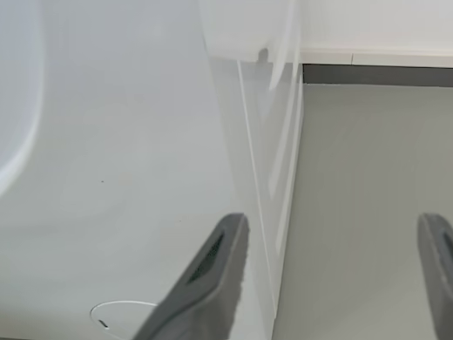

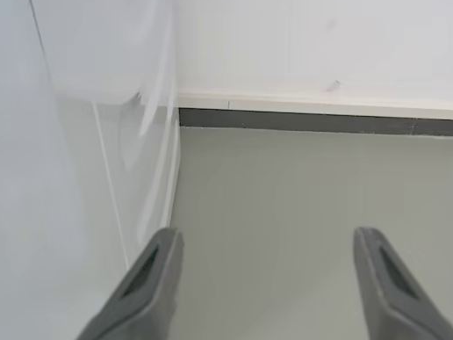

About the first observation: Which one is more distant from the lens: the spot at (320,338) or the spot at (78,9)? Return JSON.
{"estimate": "spot at (320,338)"}
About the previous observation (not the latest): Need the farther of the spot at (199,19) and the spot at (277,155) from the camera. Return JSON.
{"estimate": "spot at (277,155)"}
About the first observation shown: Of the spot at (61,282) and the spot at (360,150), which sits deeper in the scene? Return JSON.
{"estimate": "spot at (360,150)"}
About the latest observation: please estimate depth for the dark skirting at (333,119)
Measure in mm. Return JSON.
{"estimate_mm": 911}
